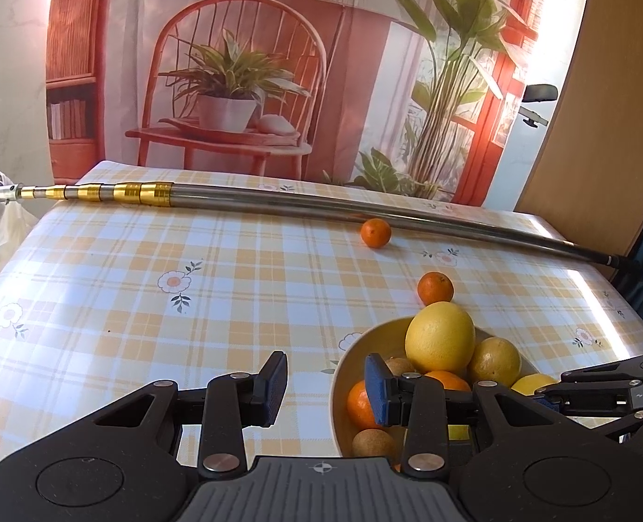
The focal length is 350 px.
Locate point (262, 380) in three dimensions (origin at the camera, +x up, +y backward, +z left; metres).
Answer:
(-0.038, -0.106, 0.019)

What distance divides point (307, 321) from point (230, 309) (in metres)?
0.07

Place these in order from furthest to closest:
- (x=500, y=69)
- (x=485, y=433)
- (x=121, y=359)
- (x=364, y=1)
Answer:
(x=500, y=69) → (x=364, y=1) → (x=121, y=359) → (x=485, y=433)

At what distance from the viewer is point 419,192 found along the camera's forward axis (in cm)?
87.7

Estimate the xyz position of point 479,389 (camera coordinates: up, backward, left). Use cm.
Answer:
(-3.7, -8.8, -4.6)

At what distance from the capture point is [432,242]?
0.45 m

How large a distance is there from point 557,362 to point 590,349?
8.3cm

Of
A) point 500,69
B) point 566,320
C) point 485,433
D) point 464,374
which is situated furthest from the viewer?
point 500,69

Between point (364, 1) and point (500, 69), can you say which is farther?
point (500, 69)

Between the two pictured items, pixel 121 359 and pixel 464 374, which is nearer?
pixel 121 359

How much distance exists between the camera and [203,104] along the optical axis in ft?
2.36

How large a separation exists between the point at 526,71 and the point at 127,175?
92.1 centimetres

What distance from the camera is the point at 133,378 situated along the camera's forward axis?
210 mm

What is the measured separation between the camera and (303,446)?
0.653 feet

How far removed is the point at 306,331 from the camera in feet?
0.93

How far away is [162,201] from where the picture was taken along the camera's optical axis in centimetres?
39.0

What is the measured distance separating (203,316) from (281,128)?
24.26 inches

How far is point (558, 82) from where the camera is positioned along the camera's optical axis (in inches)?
30.93

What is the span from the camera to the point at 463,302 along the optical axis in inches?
14.13

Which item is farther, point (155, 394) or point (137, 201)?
point (137, 201)

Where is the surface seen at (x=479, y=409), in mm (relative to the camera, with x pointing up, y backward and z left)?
(-39, -80, -42)

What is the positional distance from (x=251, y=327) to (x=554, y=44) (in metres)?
0.99

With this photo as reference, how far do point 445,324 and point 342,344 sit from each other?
0.09 m
